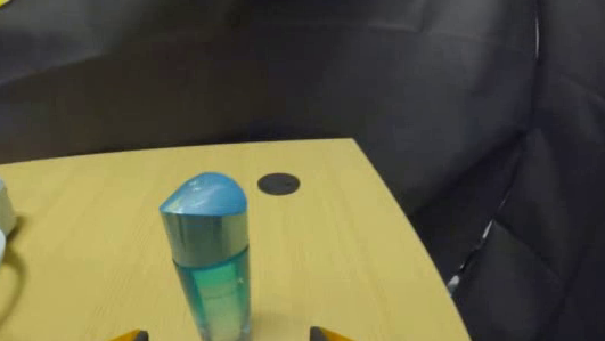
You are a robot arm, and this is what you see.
**Question:** Distance from point (336, 68) to point (425, 126)? Measure in centimeters. Round it.
**Answer:** Roughly 22cm in a straight line.

**Question:** the depth at point (33, 315)? Measure in centimeters. Round it.
**Answer:** I'd estimate 26cm.

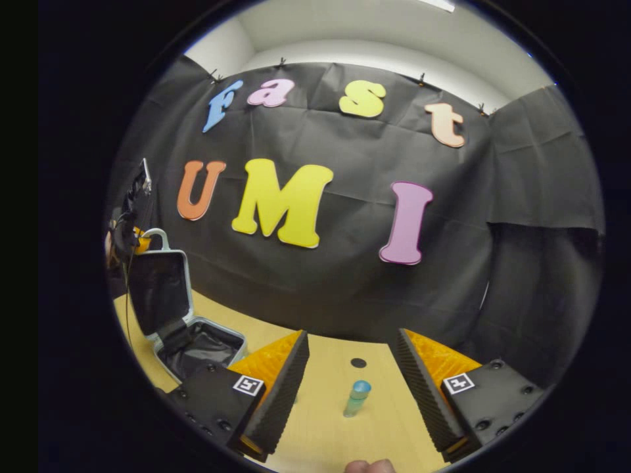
**Question:** Distance from point (328, 121) to point (313, 160)? Measure in centimeters. Round it.
**Answer:** Roughly 22cm in a straight line.

**Question:** the depth at point (332, 106)? Measure in centimeters. Round it.
**Answer:** I'd estimate 77cm.

